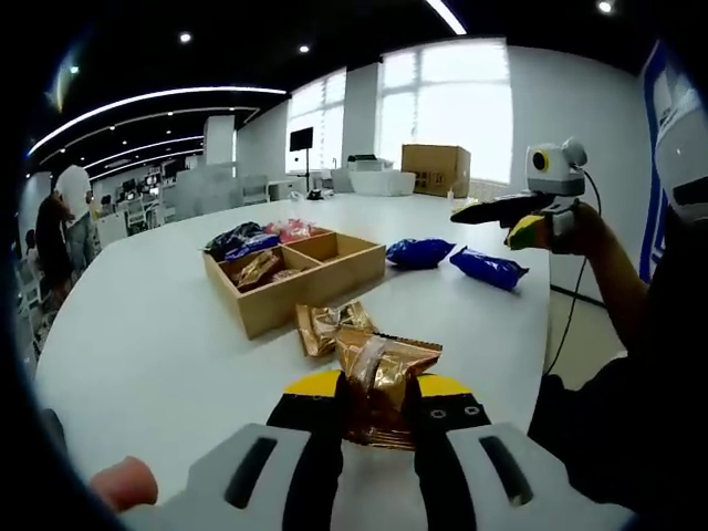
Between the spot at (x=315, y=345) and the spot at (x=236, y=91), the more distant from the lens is the spot at (x=236, y=91).
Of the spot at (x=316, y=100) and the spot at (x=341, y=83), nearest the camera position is the spot at (x=341, y=83).
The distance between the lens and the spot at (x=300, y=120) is 375 cm.
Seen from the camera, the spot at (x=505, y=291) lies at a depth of 30 cm.
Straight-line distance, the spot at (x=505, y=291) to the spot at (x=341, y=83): 400 cm.
